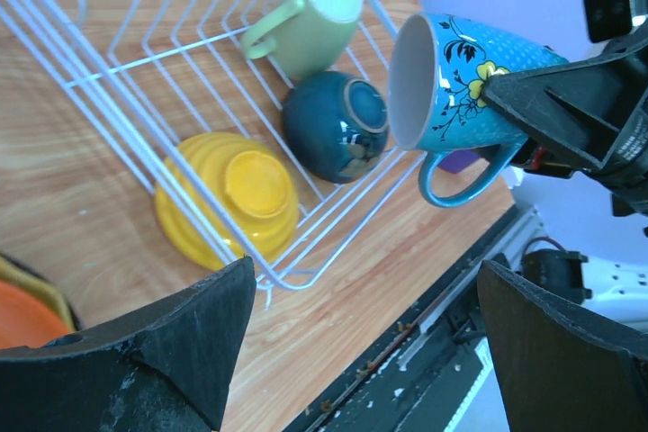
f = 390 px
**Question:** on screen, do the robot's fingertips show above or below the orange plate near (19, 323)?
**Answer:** Above.

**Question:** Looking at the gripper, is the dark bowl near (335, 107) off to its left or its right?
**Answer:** Left.

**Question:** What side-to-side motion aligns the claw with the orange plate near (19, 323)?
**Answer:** Left by 7.6 inches.

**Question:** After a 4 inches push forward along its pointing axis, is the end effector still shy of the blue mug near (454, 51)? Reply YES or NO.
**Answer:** YES.

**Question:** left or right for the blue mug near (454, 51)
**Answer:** Right.

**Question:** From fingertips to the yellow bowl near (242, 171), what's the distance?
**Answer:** Approx. 7.3 inches.

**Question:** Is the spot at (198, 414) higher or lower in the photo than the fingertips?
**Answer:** Lower.

